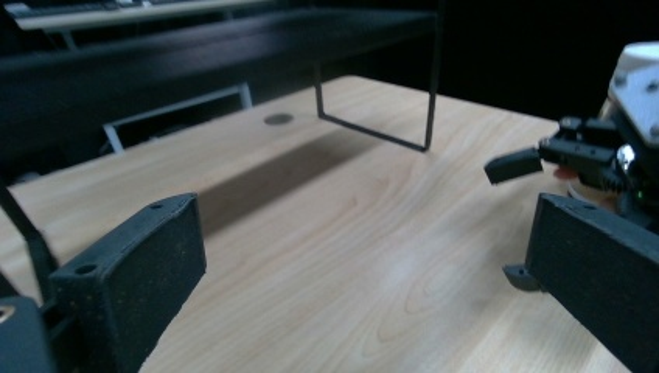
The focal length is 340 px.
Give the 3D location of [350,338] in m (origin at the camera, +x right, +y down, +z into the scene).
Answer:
(0.012, 0.085, 0.190)

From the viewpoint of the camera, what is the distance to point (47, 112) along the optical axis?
0.124 metres

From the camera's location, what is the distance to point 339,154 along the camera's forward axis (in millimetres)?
365

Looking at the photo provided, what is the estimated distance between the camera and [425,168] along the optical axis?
32.4cm

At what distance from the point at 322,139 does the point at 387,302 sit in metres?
0.236

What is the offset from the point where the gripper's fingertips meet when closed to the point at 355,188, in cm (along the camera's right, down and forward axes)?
(1.4, -0.6, 19.4)

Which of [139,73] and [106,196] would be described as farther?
[106,196]

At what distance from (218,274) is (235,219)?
0.060 m

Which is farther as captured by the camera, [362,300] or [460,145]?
[460,145]

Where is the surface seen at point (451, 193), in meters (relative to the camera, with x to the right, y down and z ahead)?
(0.104, 0.005, 0.289)

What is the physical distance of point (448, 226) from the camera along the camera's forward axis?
25.7 centimetres

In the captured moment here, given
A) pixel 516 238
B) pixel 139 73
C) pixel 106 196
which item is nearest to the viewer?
pixel 139 73

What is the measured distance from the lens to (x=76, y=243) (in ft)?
0.928

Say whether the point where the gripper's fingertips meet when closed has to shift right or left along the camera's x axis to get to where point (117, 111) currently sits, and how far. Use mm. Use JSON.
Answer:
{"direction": "left", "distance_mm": 96}

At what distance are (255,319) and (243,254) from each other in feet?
0.194

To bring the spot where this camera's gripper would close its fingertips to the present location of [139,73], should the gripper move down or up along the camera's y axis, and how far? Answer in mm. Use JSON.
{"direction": "up", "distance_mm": 64}

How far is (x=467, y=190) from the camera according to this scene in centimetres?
29.1

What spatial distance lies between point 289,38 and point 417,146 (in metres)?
0.186

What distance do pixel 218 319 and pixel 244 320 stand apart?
0.056 feet

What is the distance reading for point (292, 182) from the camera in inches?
12.86

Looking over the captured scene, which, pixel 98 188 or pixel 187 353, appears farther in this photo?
pixel 98 188

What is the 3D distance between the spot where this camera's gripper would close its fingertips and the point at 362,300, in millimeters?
114

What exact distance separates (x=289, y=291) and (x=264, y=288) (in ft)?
0.057

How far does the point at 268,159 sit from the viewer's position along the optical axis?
14.59 inches

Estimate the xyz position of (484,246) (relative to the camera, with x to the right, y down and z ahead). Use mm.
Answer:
(109, 42, 236)

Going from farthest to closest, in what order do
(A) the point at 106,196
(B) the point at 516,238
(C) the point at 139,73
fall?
(A) the point at 106,196 → (B) the point at 516,238 → (C) the point at 139,73

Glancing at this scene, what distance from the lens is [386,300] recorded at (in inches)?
8.17
